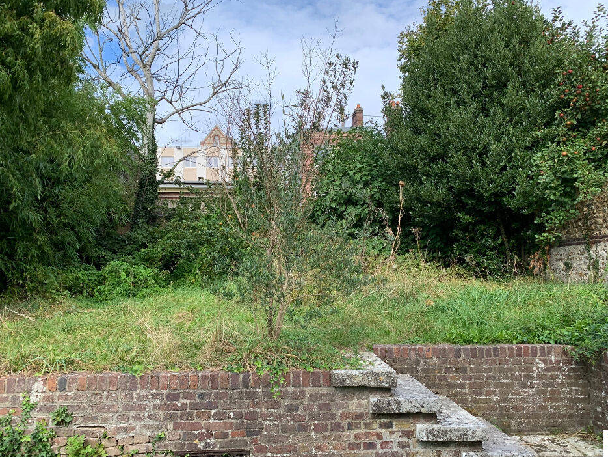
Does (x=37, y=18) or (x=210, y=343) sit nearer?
(x=210, y=343)

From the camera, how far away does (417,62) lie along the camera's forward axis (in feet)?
32.4

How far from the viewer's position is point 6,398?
3.47 meters

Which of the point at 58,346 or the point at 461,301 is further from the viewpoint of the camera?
the point at 461,301

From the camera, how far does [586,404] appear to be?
15.7 feet

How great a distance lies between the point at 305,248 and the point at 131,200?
8.27 metres

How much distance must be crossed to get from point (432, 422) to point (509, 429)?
5.88 ft

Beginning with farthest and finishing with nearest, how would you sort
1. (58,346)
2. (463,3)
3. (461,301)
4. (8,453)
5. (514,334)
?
1. (463,3)
2. (461,301)
3. (514,334)
4. (58,346)
5. (8,453)

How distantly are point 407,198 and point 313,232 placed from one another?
530cm

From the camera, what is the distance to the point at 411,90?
9609 millimetres

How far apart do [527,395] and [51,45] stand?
697 centimetres

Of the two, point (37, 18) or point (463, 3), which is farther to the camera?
point (463, 3)

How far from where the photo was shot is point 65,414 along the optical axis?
344 centimetres

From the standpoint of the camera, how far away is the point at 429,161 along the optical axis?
9.07m

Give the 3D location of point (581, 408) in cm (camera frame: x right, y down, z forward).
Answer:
(287, 185, 480)

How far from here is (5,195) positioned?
21.7 feet

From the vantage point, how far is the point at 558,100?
8236mm

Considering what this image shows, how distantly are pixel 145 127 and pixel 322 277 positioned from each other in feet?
30.9

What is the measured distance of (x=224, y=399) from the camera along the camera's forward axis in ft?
11.5

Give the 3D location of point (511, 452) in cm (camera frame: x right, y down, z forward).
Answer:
(150, 162, 337)

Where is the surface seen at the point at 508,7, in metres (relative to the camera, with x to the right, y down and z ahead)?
(3.98, -4.29, 8.91)

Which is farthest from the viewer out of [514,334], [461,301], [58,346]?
[461,301]

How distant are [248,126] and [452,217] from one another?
4.58 metres
